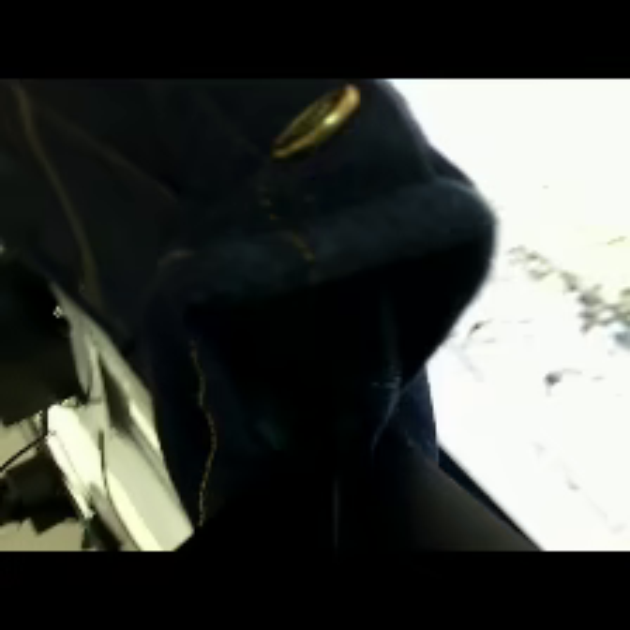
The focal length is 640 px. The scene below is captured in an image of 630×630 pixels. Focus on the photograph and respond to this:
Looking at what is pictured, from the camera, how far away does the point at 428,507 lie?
0.11 meters

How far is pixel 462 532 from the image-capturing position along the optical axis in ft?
0.34

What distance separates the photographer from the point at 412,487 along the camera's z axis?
0.12 meters
